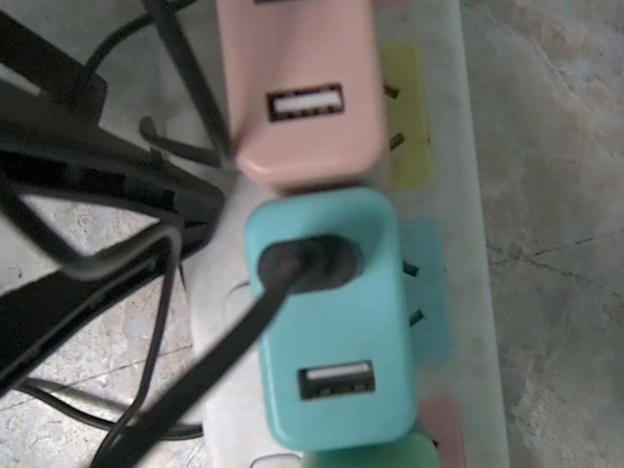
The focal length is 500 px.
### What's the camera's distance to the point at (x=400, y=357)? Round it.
About 8 centimetres

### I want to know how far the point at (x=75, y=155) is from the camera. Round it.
About 8 centimetres

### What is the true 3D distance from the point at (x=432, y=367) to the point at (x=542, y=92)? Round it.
About 9 centimetres

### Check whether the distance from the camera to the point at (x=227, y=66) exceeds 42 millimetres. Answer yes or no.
Yes

